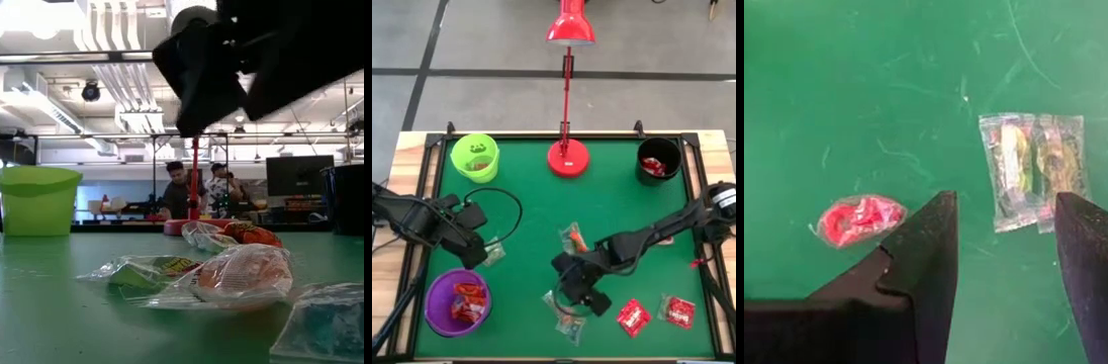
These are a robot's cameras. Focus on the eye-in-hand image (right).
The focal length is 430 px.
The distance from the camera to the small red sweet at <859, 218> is 28.6 centimetres.
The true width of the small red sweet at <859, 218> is 2.7 centimetres.
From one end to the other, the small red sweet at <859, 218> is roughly 5.7 centimetres.
